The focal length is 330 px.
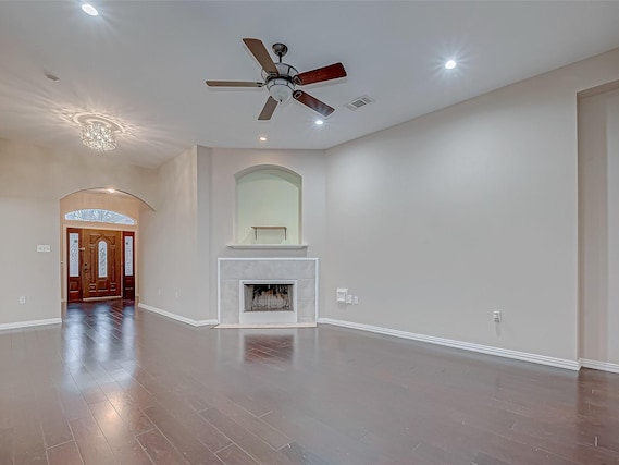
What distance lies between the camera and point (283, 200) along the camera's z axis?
6.14 meters

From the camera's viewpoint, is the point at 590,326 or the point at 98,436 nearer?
the point at 98,436

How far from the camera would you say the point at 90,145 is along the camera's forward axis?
4.47m

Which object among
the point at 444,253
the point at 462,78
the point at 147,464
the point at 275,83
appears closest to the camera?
the point at 147,464

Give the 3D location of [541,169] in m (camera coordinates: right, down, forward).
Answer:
(2.46, -0.67, 3.53)

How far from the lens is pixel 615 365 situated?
10.7 ft

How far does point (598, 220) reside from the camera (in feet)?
11.0

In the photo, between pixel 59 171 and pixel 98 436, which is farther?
pixel 59 171

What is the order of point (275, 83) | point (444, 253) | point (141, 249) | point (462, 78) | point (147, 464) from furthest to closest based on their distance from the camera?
point (141, 249)
point (444, 253)
point (462, 78)
point (275, 83)
point (147, 464)

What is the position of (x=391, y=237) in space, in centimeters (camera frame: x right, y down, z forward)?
(118, 8, 480)

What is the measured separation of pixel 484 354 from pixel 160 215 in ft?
20.1

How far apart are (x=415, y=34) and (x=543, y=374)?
3.36m

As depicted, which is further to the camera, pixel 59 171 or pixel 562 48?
pixel 59 171

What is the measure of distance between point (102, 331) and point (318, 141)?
14.8 feet

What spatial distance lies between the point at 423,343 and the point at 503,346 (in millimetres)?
903

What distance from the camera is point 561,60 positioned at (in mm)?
3267

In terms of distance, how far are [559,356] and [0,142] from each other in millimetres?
8233

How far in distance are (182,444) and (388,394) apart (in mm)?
1628

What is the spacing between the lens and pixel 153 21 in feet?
8.54

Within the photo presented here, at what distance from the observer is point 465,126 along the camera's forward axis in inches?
161

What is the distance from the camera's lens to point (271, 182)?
615 cm

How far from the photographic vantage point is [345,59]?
10.4ft

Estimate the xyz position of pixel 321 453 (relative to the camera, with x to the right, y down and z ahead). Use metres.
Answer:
(0.07, 1.31, 1.95)
